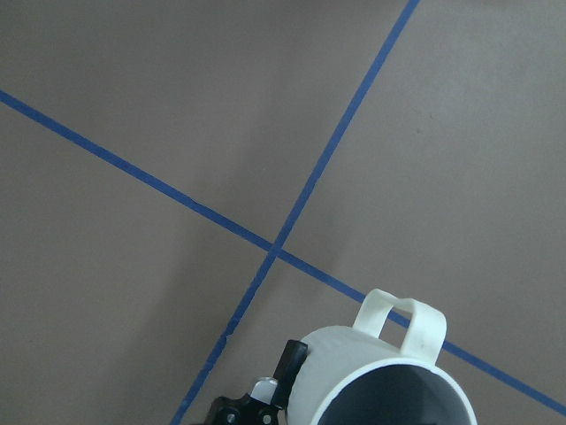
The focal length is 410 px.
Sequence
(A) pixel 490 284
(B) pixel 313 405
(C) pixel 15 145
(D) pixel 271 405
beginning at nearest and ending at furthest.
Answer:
(B) pixel 313 405
(D) pixel 271 405
(C) pixel 15 145
(A) pixel 490 284

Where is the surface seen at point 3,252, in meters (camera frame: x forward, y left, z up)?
(0.408, 0.279, -0.038)

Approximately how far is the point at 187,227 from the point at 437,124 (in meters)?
0.29

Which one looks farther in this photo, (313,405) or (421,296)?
(421,296)

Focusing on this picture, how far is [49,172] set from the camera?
0.41 meters

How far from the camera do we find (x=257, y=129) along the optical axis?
0.42m

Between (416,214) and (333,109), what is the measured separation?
14.2cm

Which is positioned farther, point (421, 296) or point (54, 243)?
point (421, 296)

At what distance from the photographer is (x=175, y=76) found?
0.42 meters

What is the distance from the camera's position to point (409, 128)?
0.44 metres

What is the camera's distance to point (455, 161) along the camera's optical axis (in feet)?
1.45

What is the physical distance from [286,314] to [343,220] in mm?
116

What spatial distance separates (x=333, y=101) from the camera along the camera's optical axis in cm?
43.1

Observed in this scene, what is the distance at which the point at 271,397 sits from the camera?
0.23 metres

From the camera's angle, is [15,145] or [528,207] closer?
[15,145]

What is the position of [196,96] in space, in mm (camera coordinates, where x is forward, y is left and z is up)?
(420, 88, 120)

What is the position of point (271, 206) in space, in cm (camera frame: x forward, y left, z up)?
(42.8, 1.3, 0.9)

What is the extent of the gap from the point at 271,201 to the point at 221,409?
242mm

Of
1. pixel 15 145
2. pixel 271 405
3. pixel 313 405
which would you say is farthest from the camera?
pixel 15 145

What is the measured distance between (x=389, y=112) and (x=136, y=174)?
270 mm

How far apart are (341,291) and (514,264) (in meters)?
0.19

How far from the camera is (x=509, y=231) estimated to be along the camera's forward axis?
0.45 m

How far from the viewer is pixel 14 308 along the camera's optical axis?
41.0 cm
